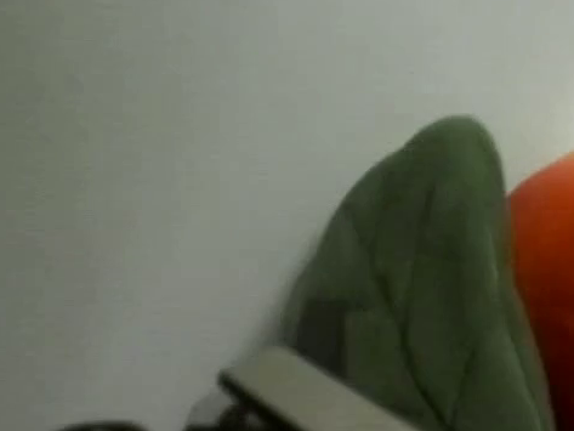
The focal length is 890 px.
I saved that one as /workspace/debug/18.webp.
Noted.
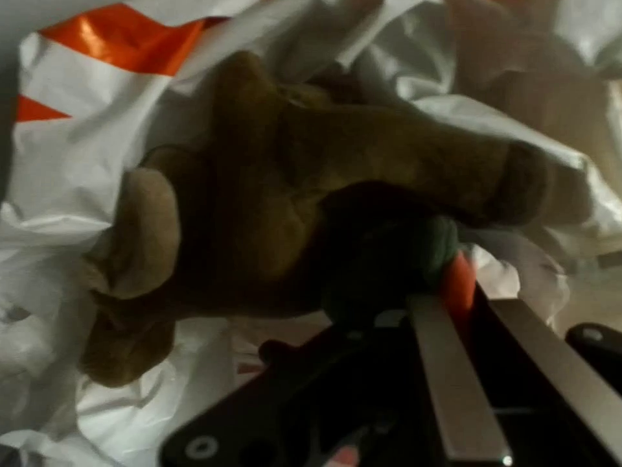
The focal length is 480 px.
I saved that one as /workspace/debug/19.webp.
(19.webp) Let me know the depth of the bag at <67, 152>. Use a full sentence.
The camera's distance to the bag at <67, 152> comes out to 6.9 inches.
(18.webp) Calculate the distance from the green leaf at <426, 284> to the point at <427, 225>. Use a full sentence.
The green leaf at <426, 284> and the point at <427, 225> are 0.4 inches apart.
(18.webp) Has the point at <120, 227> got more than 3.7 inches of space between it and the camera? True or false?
True
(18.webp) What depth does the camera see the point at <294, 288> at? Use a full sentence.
The point at <294, 288> has a depth from the camera of 9.0 inches.
